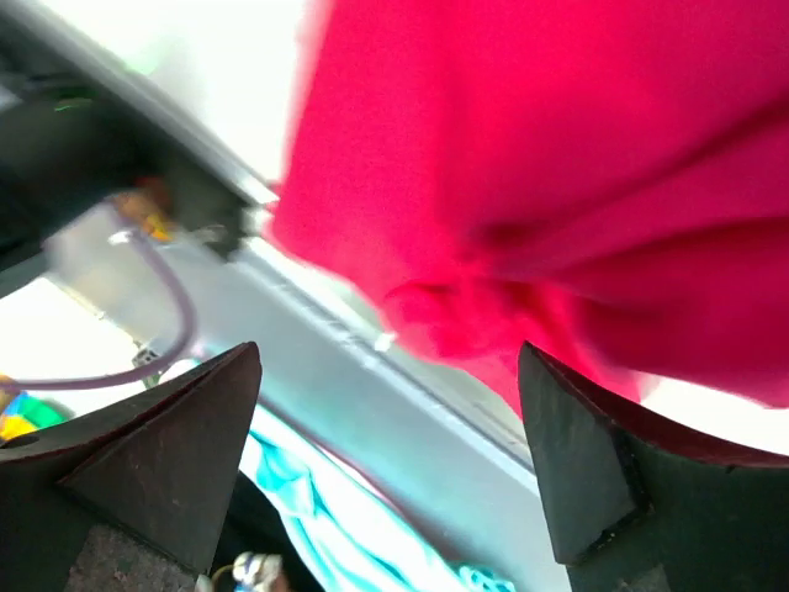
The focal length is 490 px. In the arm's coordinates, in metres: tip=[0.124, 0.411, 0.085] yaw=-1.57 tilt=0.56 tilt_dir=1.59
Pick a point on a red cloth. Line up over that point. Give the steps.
Red cloth: pixel (557, 175)
Where the gripper would land: (477, 236)
Error right in the image ≈ 0.022 m
Error up in the image ≈ 0.036 m
Image right, in the arm's axes = (cos(yaw), sin(yaw)) = (cos(-1.57), sin(-1.57)) = (0.001, -1.000)
Image up, in the arm's axes = (-sin(yaw), cos(yaw)) = (1.000, 0.001)
Move = error right · image right + error up · image up = 0.022 · (0.001, -1.000) + 0.036 · (1.000, 0.001) = (0.036, -0.022) m
Goal = tip + move = (0.124, 0.411) + (0.036, -0.022) = (0.160, 0.389) m
Length of the move = √(0.036² + (-0.022)²) = 0.042 m
Lined up to begin with (within 0.02 m)? 0.042 ≥ 0.02, so no
